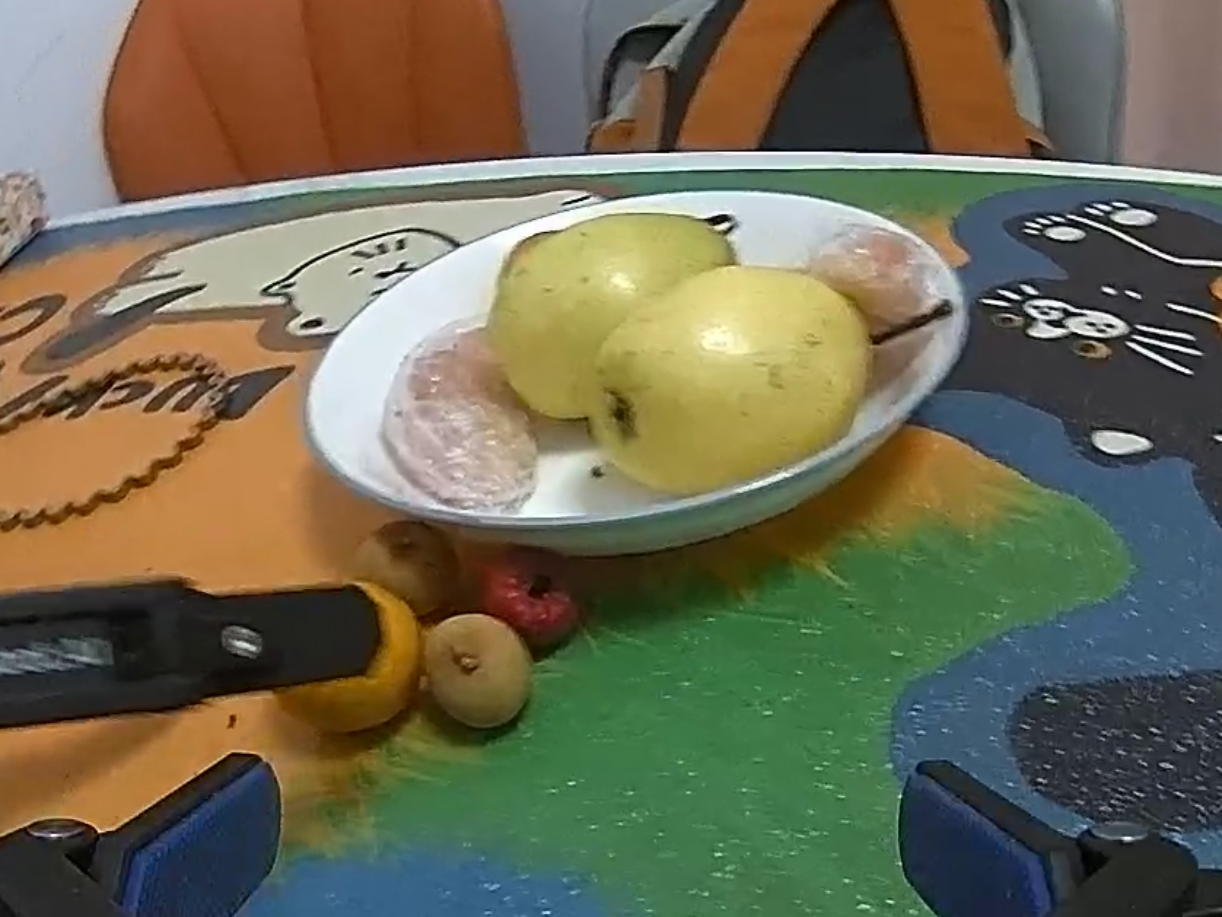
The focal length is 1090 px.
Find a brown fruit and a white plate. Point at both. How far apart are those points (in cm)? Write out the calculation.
Brown fruit: at (476, 661), depth ≈ 24.9 cm
White plate: at (371, 475), depth ≈ 30.1 cm
Gap in the image plane ≈ 5.6 cm
Depth gap = 30.1 − 24.9 = 5.2 cm
Total distance = √(gap in the image plane² + depth gap²) = √(5.6² + 5.2²) = 7.6 cm
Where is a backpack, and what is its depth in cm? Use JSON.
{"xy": [840, 48], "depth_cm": 73.6}
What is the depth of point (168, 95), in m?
1.106
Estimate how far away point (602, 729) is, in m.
0.254
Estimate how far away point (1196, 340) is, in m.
0.334
